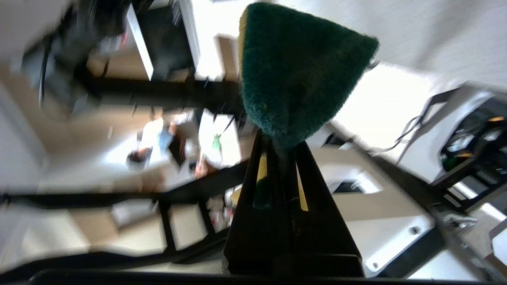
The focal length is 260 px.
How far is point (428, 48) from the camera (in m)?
0.27
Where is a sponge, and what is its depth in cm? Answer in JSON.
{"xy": [305, 56], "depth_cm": 10.3}
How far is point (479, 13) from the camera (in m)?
0.22
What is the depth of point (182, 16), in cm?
123.5
